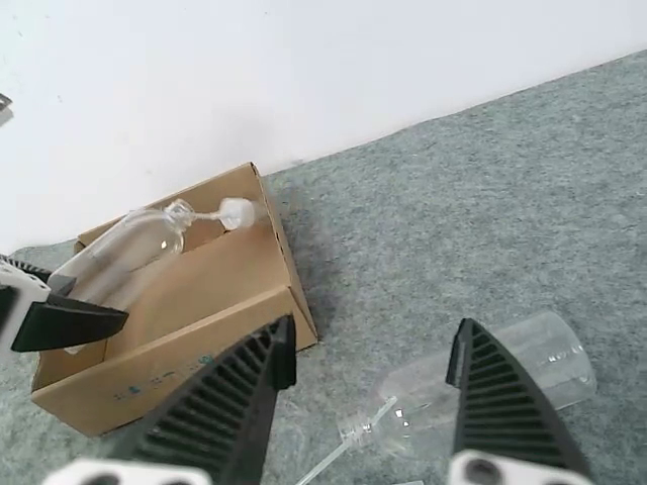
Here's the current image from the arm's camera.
Tell me which of pixel <208, 320> and pixel <8, 59> sits nearer to the lens. Answer: pixel <208, 320>
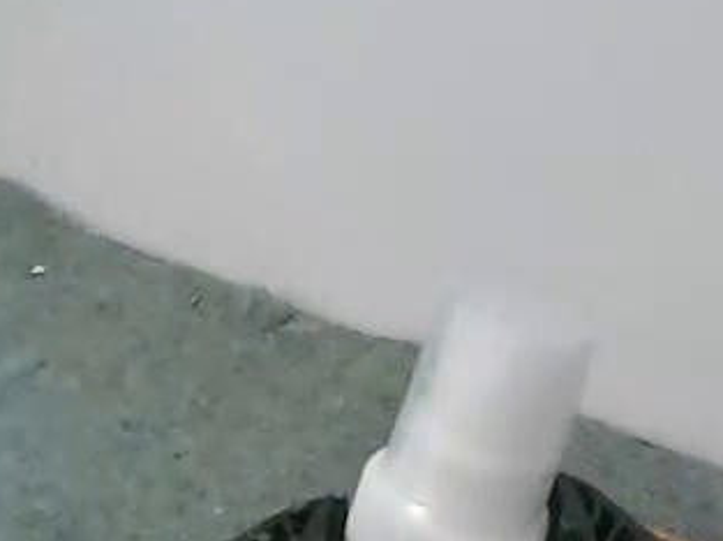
Tell me which of pixel <684, 408> and pixel <51, 139> sits nearer to the lens. Answer: pixel <684, 408>
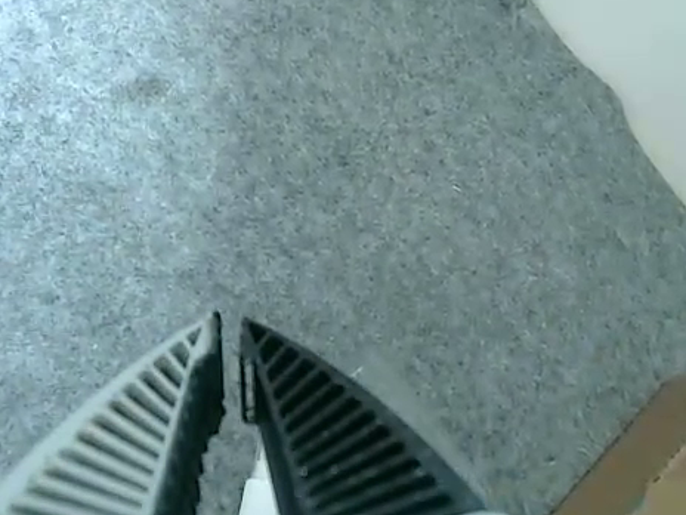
Tell me which of pixel <673, 429> and pixel <676, 236> sits nearer to the lens. Answer: pixel <673, 429>
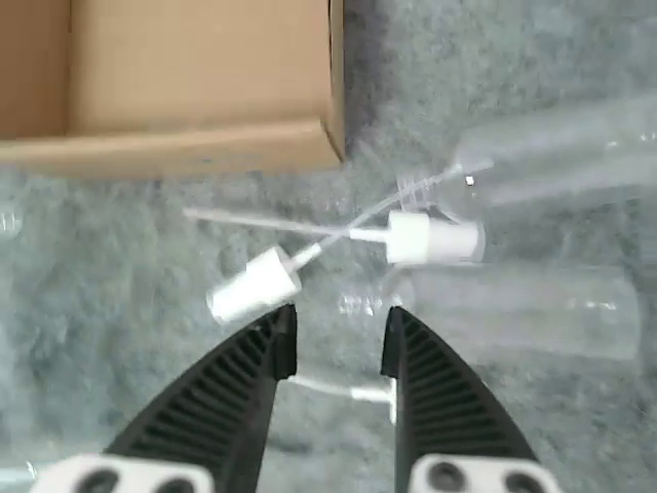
Tell me which of pixel <202, 455> and pixel <532, 34> sits nearer to the lens. Answer: pixel <202, 455>
